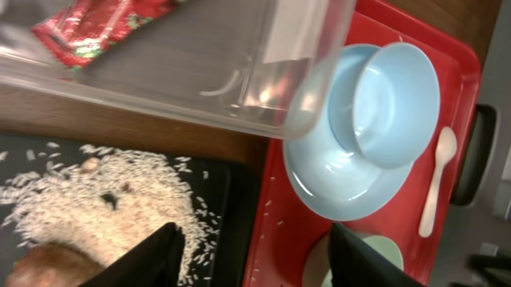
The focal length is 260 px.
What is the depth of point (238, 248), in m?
0.247
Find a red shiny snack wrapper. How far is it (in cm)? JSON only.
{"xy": [97, 22], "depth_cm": 16.9}
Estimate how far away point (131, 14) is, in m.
0.177
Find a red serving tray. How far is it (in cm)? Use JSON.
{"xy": [384, 25], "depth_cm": 28.2}
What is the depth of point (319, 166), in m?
0.277
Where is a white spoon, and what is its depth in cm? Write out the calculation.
Pixel: (448, 143)
Endpoints: (427, 236), (450, 129)
Size in the image = √((450 - 427)² + (236 - 129)²) = 109 px
Actual size ≈ 15.6 cm
Distance from the camera = focal length × actual size / size in the image = 260 × 15.6 / 109 = 37.2 cm
